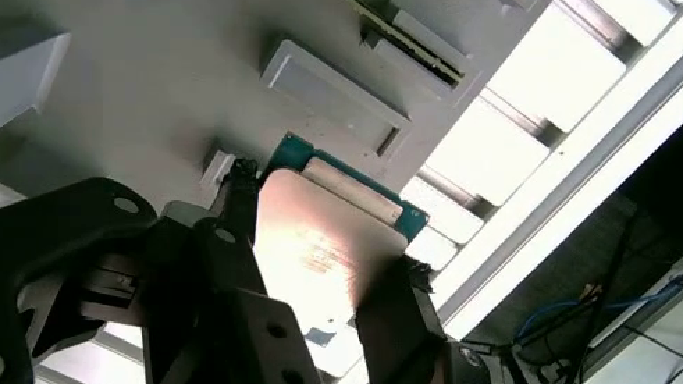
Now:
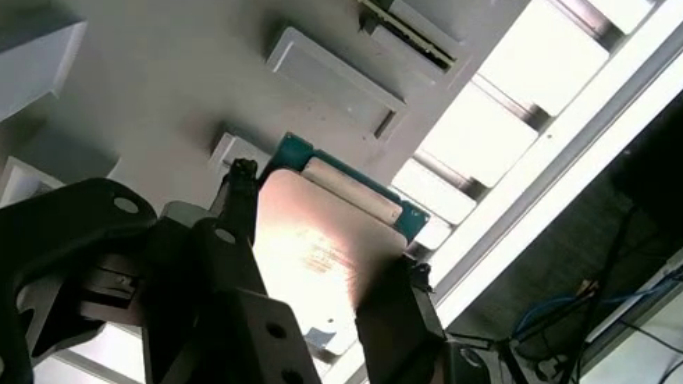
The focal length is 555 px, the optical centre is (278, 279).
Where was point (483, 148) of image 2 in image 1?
[491, 165]
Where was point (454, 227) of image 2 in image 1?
[460, 247]
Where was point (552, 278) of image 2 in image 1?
[555, 282]
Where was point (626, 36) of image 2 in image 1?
[645, 48]
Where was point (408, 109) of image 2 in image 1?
[412, 125]
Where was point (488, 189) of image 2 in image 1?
[496, 208]
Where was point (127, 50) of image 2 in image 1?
[114, 64]
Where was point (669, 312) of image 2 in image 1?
[674, 317]
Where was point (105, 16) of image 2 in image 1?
[89, 27]
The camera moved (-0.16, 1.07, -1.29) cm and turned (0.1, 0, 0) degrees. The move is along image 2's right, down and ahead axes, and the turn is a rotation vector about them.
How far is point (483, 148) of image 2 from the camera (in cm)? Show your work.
Same point in image 1: (491, 165)
Lens distortion: small
Corrected for the turn = (491, 165) rotated by (-0.1, 0, 0) degrees = (491, 166)
Parallax in y = 166 − 148 = 18 px
Pixels from centre = 166 − 279 = -113 px
Depth = (focal length × move down − pixels from centre × move ahead) / parallax = (555 × 1.07 − (-113) × (-1.29)) / 18 = (593.85 − 145.77) / 18 = 448.08 / 18 = 24.9 cm
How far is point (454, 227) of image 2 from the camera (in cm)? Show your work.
Same point in image 1: (460, 247)
Lens distortion: small
Corrected for the turn = (460, 247) rotated by (-0.1, 0, 0) degrees = (460, 248)
Parallax in y = 248 − 227 = 21 px
Pixels from centre = 248 − 279 = -31 px
Depth = (focal length × move down − pixels from centre × move ahead) / parallax = (555 × 1.07 − (-31) × (-1.29)) / 21 = (593.85 − 39.99) / 21 = 553.86 / 21 = 26.4 cm
